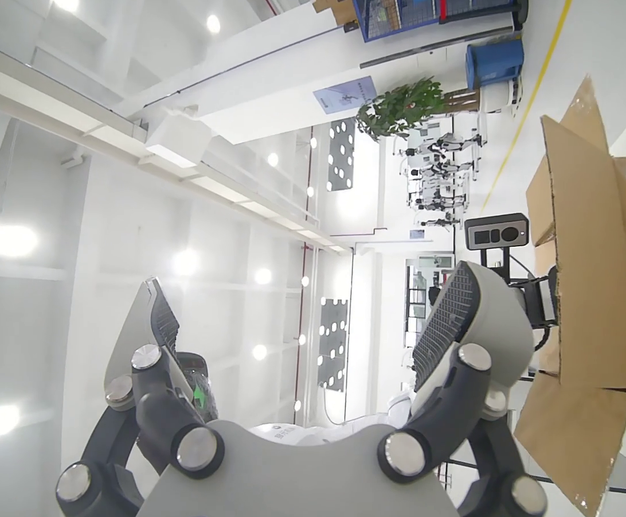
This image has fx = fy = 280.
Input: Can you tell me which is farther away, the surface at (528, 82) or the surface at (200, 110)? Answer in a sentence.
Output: Seen from the camera, of the surface at (528, 82) and the surface at (200, 110) the further one is the surface at (200, 110).
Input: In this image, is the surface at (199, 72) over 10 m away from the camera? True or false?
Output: False.
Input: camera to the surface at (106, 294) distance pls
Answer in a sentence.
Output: Relative to the camera, the surface at (106, 294) sits at a depth of 5.23 m.
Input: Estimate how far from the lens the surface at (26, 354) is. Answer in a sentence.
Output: From the lens, the surface at (26, 354) is about 4.58 m away.
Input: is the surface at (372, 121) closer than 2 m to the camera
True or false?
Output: False.
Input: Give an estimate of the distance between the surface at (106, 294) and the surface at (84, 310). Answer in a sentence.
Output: The 3D distance between the surface at (106, 294) and the surface at (84, 310) comes to 0.43 m.
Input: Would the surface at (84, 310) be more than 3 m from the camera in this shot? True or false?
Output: True.
